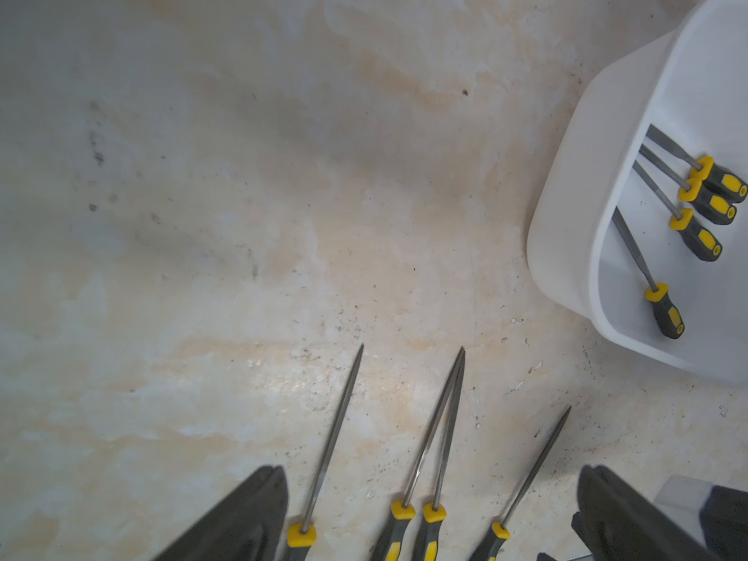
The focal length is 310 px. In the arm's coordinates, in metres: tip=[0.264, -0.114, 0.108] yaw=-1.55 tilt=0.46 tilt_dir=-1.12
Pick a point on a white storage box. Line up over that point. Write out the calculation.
White storage box: pixel (713, 82)
Where the gripper would land: (350, 341)
Error right in the picture ≈ 0.218 m
Error up in the picture ≈ 0.135 m
Picture right, in the arm's axes = (cos(yaw), sin(yaw)) = (cos(-1.55), sin(-1.55)) = (0.021, -1.000)
Picture up, in the arm's axes = (-sin(yaw), cos(yaw)) = (1.000, 0.021)
Move = error right × picture right + error up × picture up = 0.218 × (0.021, -1.000) + 0.135 × (1.000, 0.021) = (0.140, -0.215) m
Goal = tip + move = (0.264, -0.114) + (0.140, -0.215) = (0.404, -0.329) m
Length of the move = √(0.140² + (-0.215)²) = 0.257 m
Lined up before moving (within 0.02 m)? 0.257 ≥ 0.02, so no
